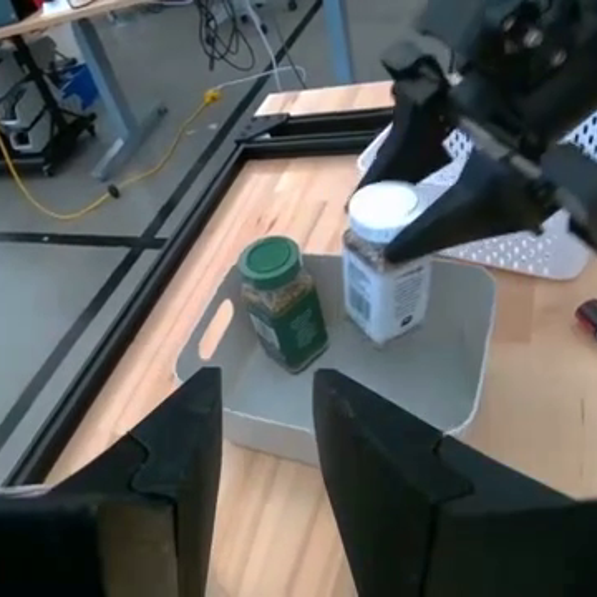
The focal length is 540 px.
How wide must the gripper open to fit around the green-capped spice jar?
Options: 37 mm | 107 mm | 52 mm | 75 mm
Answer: 52 mm
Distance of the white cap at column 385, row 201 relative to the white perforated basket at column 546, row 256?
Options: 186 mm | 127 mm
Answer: 186 mm
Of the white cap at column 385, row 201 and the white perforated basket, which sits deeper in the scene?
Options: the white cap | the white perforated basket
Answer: the white perforated basket
